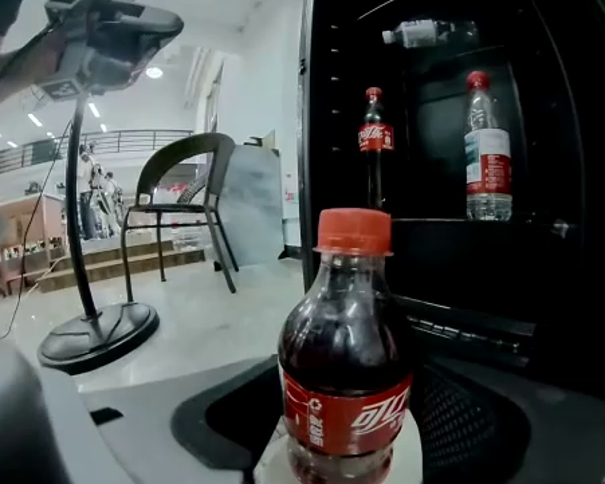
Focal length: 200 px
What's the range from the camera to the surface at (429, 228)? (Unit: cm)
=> 21.4 centimetres
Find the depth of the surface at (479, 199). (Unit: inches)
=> 8.1 inches
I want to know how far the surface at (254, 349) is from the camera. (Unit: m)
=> 0.431 metres
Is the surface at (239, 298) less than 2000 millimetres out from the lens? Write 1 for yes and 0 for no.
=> 1
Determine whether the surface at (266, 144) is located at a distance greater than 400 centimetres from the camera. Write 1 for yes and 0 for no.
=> 0
